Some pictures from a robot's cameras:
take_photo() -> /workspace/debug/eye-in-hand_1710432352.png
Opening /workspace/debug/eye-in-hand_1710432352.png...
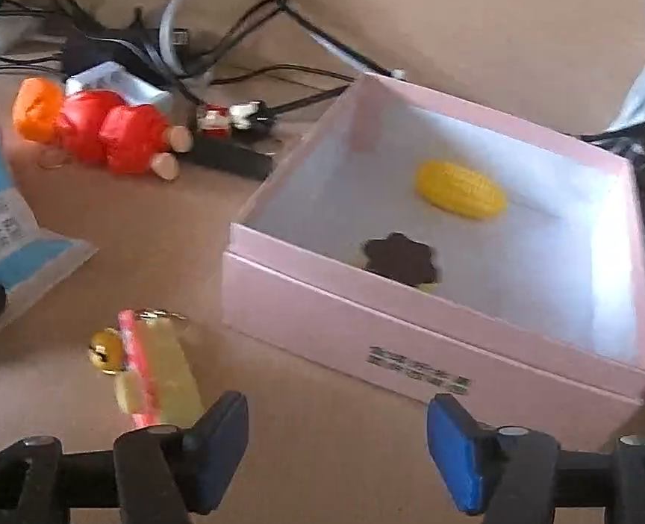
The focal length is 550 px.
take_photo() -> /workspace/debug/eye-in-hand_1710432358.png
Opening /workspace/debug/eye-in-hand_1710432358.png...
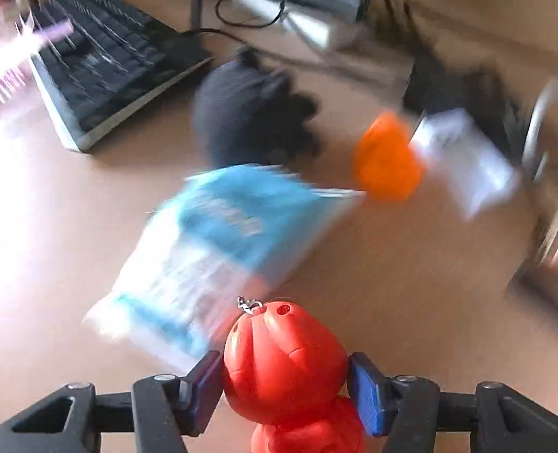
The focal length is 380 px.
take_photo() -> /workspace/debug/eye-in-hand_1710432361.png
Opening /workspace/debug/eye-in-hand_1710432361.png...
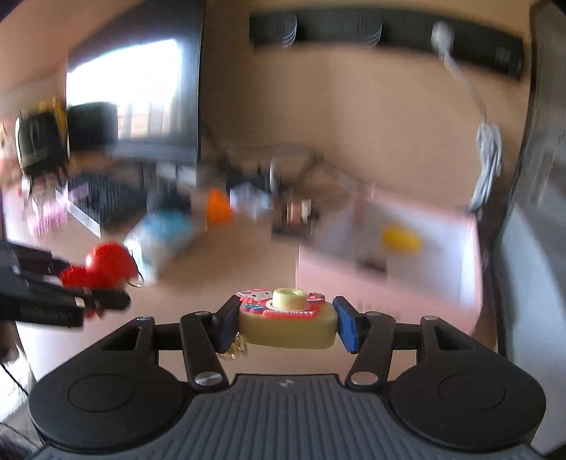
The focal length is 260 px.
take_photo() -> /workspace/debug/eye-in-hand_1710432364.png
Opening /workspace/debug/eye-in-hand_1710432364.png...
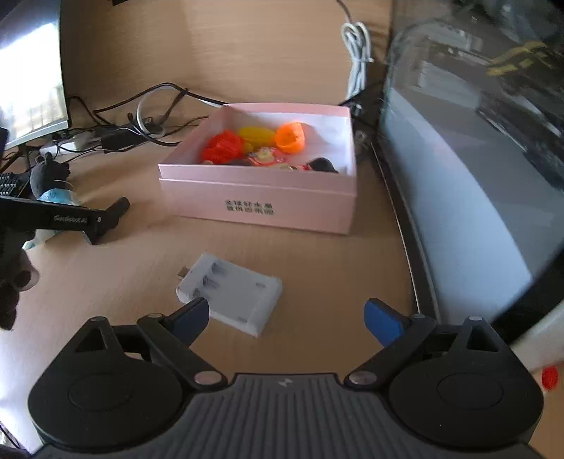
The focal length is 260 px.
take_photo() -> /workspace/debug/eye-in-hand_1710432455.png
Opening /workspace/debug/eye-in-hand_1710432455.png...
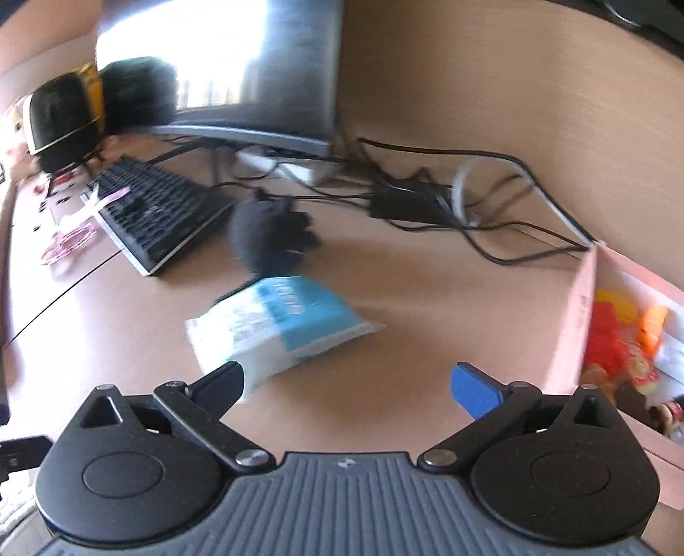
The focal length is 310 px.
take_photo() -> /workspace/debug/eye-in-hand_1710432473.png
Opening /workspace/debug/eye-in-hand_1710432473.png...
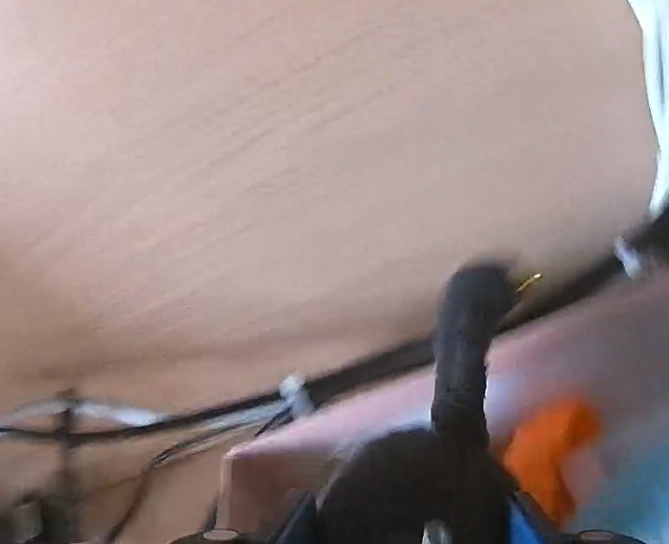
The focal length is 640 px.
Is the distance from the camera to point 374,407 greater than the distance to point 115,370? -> Nope.
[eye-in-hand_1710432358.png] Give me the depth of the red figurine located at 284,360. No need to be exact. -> About 11 cm.
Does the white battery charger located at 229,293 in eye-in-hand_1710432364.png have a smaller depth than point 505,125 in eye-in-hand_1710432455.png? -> Yep.
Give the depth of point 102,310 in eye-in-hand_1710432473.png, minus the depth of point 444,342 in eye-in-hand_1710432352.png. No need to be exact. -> 5 cm.
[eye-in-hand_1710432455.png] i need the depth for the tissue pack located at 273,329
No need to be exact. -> About 21 cm.
